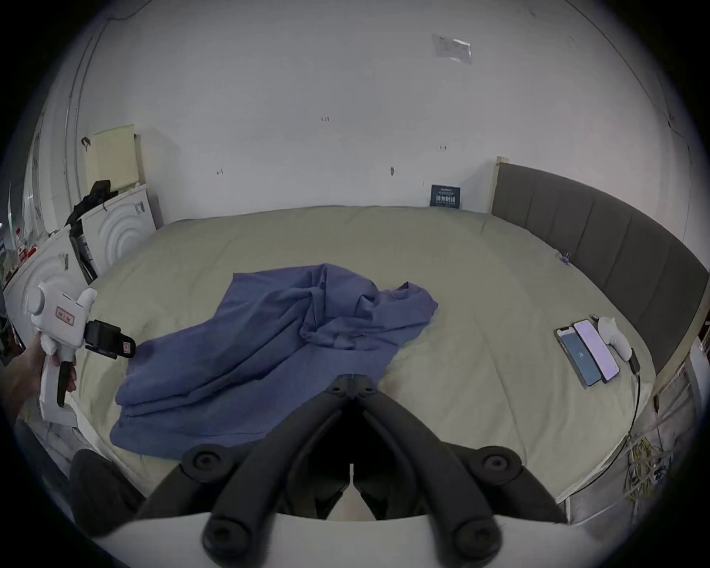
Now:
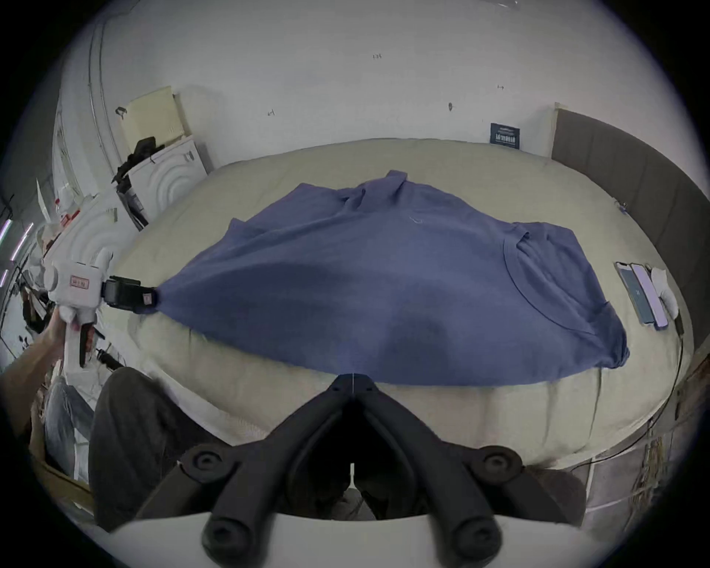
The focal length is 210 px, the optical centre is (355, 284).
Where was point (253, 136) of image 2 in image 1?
[202, 195]
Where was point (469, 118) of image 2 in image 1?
[411, 182]
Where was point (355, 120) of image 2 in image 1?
[300, 187]
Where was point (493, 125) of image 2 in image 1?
[433, 187]
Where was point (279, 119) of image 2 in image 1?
[227, 179]
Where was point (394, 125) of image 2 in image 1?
[337, 192]
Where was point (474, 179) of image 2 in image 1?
[407, 263]
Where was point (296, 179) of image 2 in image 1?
[231, 262]
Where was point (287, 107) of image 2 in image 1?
[236, 168]
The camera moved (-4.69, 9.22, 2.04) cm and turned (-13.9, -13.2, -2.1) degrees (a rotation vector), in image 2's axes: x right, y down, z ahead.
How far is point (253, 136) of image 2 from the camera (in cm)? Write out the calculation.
Same point in image 1: (202, 195)
Lens distortion: too large to triangulate
Depth ≈ 100.5 cm
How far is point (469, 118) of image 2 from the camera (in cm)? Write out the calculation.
Same point in image 1: (411, 182)
Lens distortion: too large to triangulate
Depth ≈ 73.1 cm
